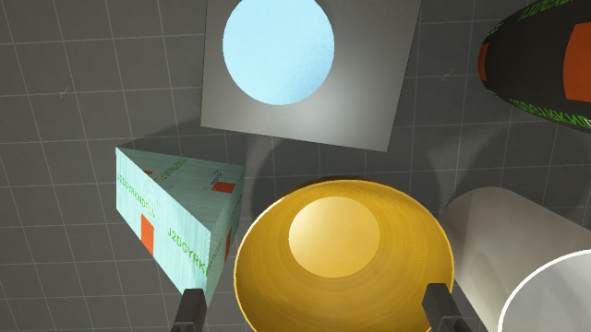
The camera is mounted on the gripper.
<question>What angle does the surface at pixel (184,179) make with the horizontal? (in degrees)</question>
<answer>90°</answer>
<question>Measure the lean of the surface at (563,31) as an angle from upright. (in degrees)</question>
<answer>2°</answer>
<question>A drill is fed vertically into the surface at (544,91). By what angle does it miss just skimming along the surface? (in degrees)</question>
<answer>3°</answer>
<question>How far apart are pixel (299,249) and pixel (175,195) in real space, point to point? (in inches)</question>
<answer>4 in</answer>
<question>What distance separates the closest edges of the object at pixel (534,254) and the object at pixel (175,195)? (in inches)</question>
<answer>5 in</answer>
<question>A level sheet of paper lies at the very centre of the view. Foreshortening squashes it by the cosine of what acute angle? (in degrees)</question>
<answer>17°</answer>
